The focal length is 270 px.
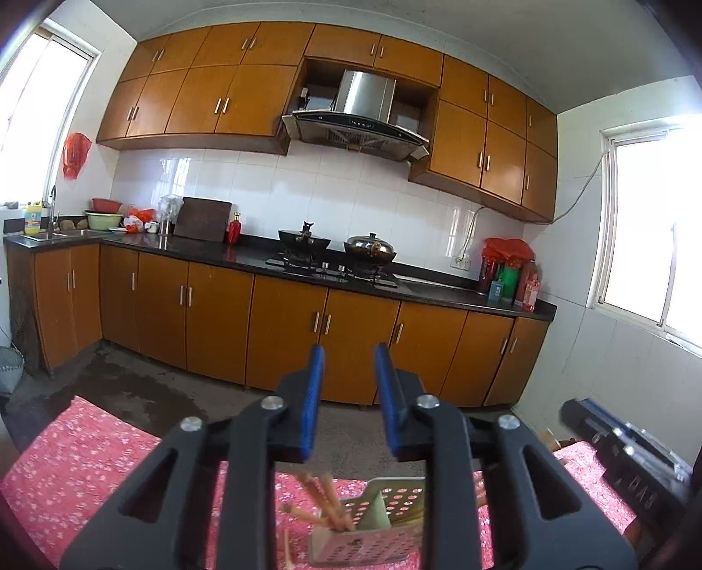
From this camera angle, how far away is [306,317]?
132.1 centimetres

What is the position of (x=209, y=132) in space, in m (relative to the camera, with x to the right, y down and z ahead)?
(-0.835, -0.921, 1.258)

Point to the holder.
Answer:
(377, 526)

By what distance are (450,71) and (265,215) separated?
1.634 meters

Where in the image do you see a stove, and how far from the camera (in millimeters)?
(333, 268), 1474 millimeters

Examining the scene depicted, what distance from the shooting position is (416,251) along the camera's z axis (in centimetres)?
187.9

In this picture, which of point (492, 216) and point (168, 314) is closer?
point (168, 314)

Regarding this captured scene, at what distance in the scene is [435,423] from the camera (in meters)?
0.067

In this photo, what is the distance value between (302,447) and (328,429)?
4.559 feet

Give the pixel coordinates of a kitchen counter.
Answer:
(245, 257)

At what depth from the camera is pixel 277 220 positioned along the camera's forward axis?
1.745 m

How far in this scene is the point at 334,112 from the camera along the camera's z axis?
121.2 cm

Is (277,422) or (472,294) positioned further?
(472,294)

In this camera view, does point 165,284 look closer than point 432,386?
Yes

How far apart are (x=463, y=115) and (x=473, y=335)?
137.7cm

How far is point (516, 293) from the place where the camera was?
1.734m

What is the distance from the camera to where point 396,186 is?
1.777 m

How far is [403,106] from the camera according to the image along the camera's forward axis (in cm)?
165.3

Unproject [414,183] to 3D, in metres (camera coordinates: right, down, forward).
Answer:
(0.461, -0.732, 1.783)

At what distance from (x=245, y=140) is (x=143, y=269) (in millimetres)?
973
